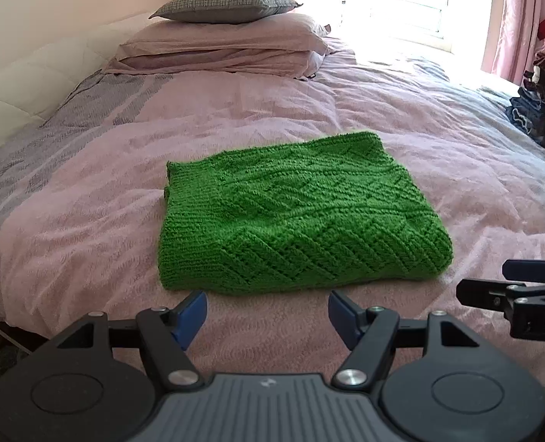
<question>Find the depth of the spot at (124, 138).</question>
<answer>47.3 cm</answer>
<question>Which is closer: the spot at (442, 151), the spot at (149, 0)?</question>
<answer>the spot at (442, 151)</answer>
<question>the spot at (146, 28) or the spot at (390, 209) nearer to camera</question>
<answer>the spot at (390, 209)</answer>
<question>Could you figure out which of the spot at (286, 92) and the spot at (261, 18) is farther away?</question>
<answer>the spot at (261, 18)</answer>
